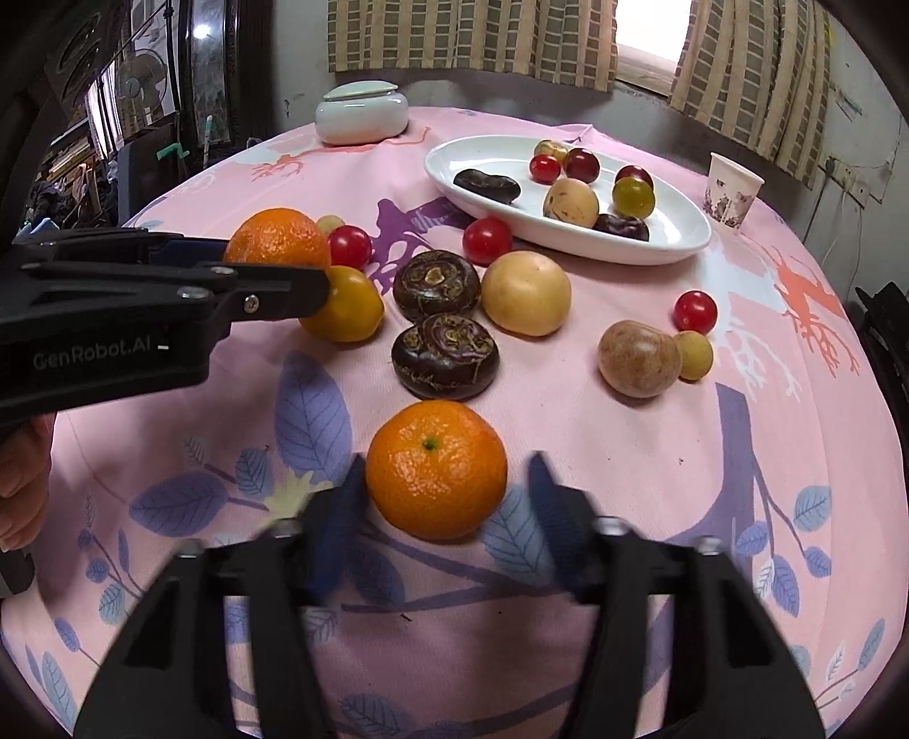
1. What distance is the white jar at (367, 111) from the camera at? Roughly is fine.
36 cm
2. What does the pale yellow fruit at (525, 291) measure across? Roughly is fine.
4 cm
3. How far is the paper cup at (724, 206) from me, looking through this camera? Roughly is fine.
27 cm
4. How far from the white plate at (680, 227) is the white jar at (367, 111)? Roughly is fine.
40 cm
